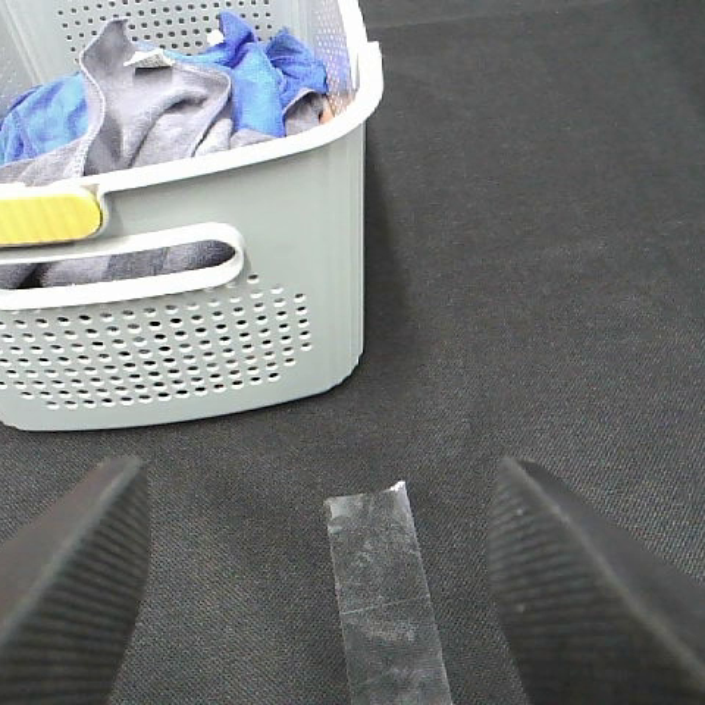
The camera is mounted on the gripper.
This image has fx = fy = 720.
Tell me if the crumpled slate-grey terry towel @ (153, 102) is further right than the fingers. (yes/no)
no
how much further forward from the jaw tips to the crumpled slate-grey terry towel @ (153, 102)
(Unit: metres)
0.382
